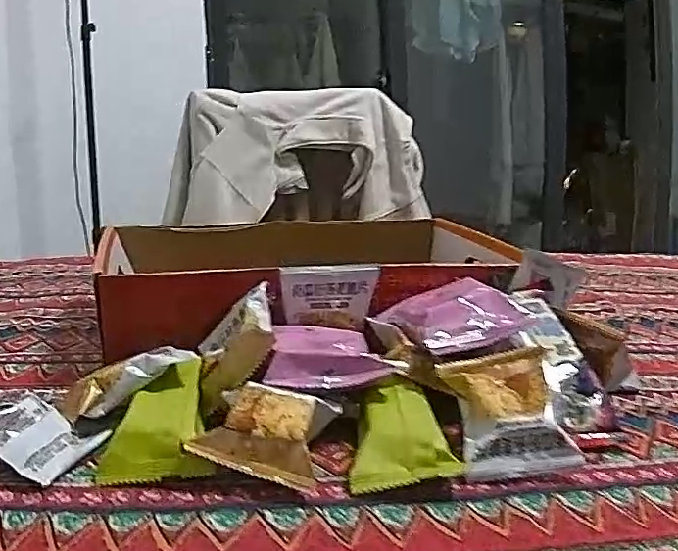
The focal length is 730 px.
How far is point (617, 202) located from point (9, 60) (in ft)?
10.684

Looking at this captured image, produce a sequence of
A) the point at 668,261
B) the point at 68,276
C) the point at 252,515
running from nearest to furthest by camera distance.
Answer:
1. the point at 252,515
2. the point at 68,276
3. the point at 668,261

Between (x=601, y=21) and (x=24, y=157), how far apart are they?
2795 millimetres

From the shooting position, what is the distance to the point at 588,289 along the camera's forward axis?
771 millimetres

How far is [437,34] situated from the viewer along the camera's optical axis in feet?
8.895

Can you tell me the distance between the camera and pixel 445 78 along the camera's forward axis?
2.786m

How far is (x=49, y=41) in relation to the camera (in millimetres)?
1939

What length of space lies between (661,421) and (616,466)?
3.21 inches

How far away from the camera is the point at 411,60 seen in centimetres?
273.0

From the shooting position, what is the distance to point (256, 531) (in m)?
0.290

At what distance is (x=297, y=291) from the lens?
1.487 feet

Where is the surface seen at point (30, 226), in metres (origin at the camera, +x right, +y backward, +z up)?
(-0.904, -2.039, 0.161)

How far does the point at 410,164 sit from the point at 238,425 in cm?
126.9

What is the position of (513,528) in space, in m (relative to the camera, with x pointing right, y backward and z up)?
(0.080, -0.300, -0.105)

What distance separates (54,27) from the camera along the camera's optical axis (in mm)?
1931

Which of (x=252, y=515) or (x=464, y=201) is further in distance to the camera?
(x=464, y=201)

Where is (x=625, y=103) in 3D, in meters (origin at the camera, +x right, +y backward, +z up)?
(1.678, -3.915, 1.005)

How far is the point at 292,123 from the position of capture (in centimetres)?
151.5

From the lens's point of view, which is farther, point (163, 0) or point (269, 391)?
point (163, 0)

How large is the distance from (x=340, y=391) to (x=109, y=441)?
12.4cm

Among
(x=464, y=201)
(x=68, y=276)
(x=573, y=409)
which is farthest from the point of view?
(x=464, y=201)

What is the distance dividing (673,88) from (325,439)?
2.525 m
